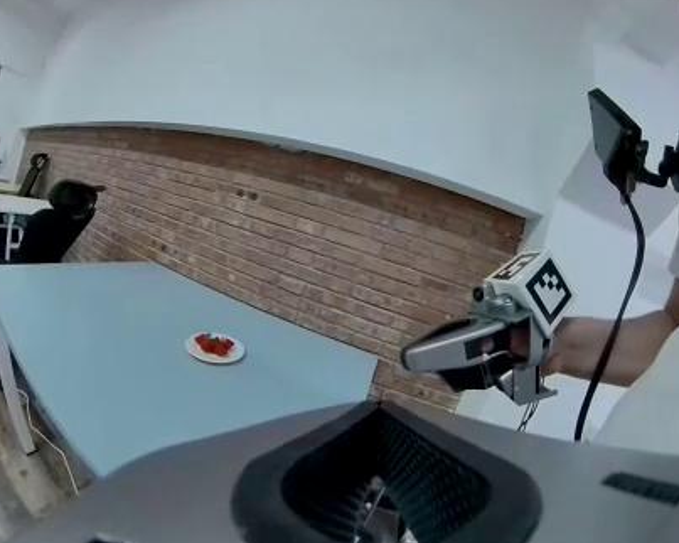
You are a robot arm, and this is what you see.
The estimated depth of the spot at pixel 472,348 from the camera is 8.3 in.
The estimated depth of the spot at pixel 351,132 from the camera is 31.8 in.
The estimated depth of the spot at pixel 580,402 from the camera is 22.0 in.
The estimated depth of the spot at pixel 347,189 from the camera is 37.5 in.
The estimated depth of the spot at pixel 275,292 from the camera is 40.7 in.
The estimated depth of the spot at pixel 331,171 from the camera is 38.1 in.
